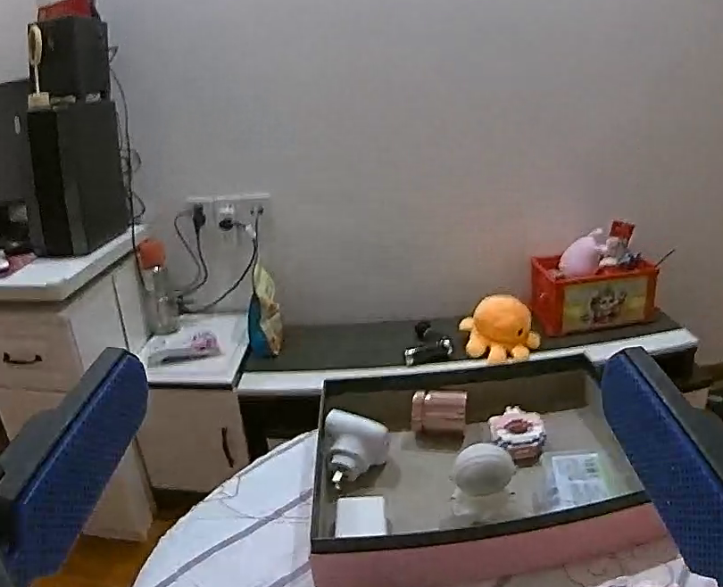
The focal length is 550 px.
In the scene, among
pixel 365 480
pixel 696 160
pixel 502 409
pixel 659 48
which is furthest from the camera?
pixel 696 160

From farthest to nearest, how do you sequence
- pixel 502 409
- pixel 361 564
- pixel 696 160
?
pixel 696 160 → pixel 502 409 → pixel 361 564

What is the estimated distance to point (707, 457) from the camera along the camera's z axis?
74 millimetres

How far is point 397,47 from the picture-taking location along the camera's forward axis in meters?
1.354

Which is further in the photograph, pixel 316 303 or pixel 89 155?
pixel 316 303

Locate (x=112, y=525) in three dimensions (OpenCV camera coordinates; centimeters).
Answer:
(-63.3, 63.0, 123.9)

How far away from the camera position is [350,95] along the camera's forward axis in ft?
4.579

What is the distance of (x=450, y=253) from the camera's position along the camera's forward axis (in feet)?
5.069

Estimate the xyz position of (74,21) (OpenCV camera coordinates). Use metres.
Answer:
(-0.703, -0.621, 1.074)

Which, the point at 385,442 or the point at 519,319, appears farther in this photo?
the point at 519,319

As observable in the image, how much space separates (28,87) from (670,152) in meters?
1.884

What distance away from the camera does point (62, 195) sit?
114.5 centimetres

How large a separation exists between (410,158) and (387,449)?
1094 mm

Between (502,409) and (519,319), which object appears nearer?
(502,409)

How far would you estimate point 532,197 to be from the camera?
1496mm

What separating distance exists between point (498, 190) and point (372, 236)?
377mm

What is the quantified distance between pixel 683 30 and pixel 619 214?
61.9 centimetres

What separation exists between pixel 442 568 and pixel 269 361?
108.4 centimetres

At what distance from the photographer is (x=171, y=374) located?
1.270 metres

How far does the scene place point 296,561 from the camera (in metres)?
0.393

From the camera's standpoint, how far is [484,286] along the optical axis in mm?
1581

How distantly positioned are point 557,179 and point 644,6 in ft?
1.982

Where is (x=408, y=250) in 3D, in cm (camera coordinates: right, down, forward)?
(13.1, -12.1, 153.9)
